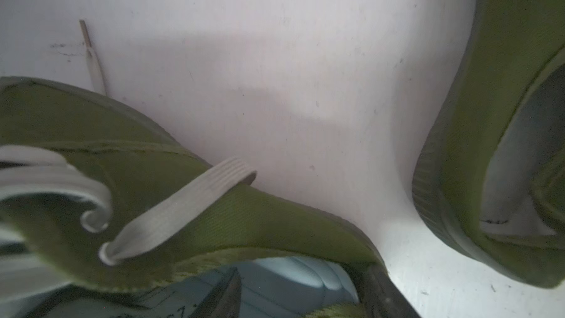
[request] whats the distance gripper tips -> the shoe at (521,64)
In centimetres, please. Just the number.
[reply] 12.2
